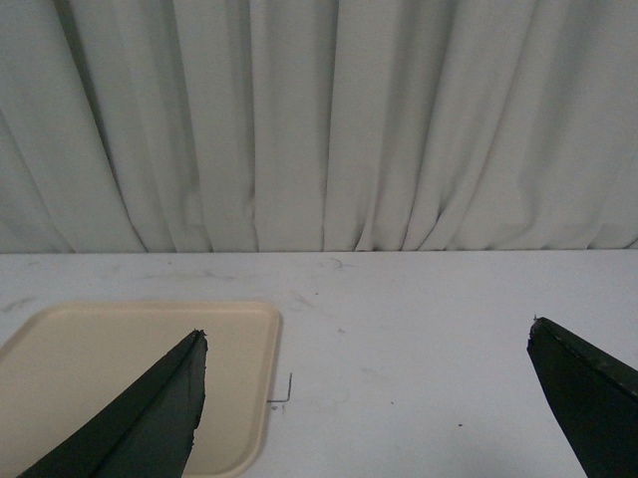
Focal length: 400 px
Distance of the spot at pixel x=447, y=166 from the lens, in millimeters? approx. 526 mm
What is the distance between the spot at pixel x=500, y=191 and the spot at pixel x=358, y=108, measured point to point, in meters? approx. 0.241 m
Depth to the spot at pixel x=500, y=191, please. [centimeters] approx. 55.5 cm
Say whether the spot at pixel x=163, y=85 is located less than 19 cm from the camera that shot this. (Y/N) N
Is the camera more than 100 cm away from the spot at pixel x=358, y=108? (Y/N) N
